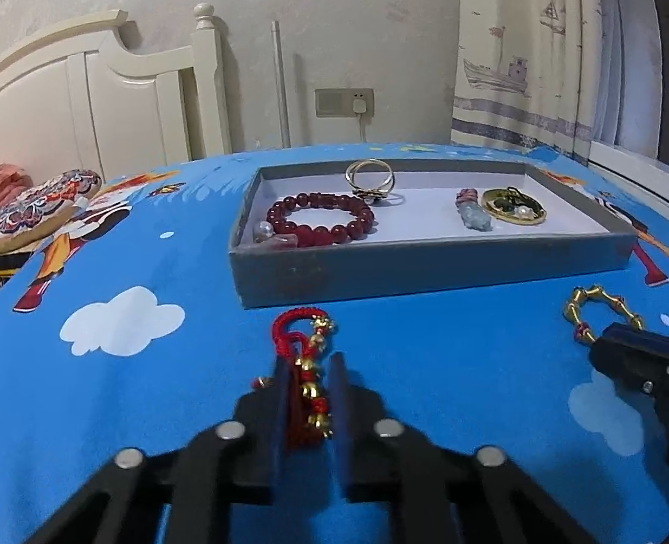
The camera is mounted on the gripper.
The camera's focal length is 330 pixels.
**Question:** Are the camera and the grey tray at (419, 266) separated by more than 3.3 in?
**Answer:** Yep

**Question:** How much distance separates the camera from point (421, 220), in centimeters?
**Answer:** Approx. 25.4 cm

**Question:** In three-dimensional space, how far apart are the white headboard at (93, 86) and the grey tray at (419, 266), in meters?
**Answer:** Approx. 1.123 m

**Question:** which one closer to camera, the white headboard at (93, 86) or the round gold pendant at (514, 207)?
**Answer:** The round gold pendant

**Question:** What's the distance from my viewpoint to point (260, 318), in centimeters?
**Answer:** Approx. 16.4 cm

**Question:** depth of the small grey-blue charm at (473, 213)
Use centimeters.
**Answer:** Approx. 23.8 cm

